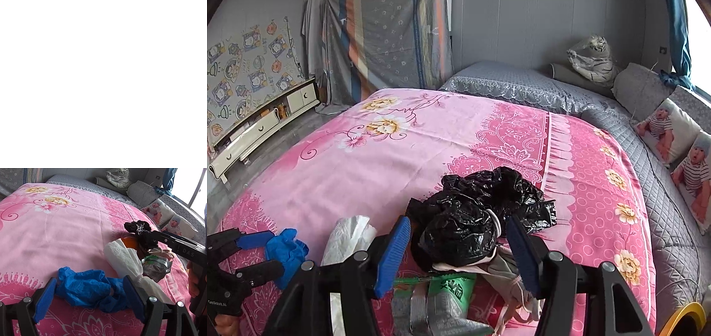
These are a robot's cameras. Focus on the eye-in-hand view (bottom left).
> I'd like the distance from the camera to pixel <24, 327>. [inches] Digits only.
1.5
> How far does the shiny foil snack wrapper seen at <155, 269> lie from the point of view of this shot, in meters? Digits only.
0.202
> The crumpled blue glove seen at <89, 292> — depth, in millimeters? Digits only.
110
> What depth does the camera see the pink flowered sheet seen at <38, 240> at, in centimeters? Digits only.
16.3
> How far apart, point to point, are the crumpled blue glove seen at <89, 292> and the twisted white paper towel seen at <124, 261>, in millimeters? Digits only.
82
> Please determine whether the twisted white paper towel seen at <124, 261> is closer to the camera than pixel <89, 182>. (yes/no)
Yes
